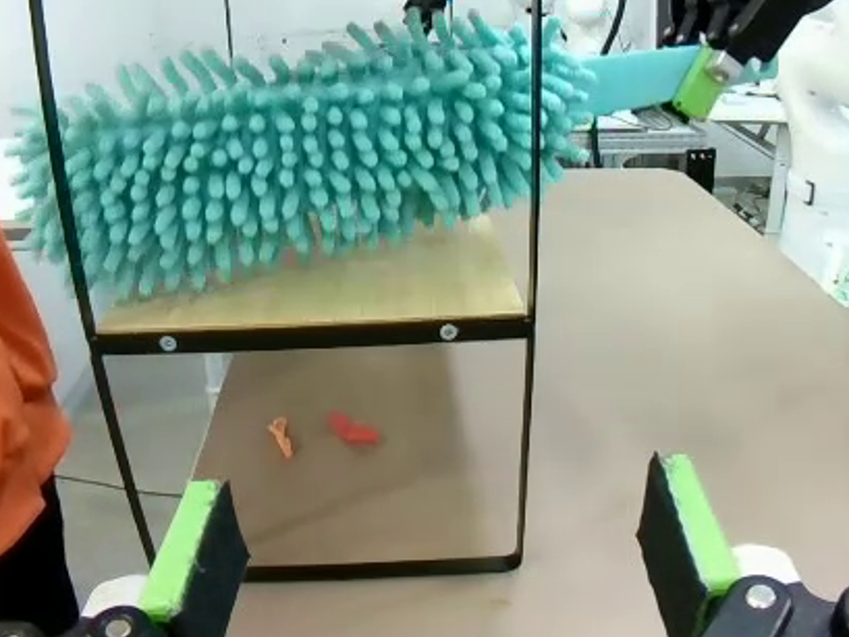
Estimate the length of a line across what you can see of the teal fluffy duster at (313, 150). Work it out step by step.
Actual span ≈ 20.3 cm
Edge pixels: (72, 190), (531, 115)
Span in the image = √((531 - 72)² + (190 - 115)²) = 465 px
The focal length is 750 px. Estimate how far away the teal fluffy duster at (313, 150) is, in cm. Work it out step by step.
Depth = focal length × actual span / span in the image = 750 × 20.3 / 465 = 32.7 cm
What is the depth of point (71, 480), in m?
1.80
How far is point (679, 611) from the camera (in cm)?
11.3
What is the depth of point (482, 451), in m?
0.50
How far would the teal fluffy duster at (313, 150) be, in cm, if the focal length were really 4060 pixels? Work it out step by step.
Depth = focal length × actual span / span in the image = 4060 × 20.3 / 465 = 177.2 cm
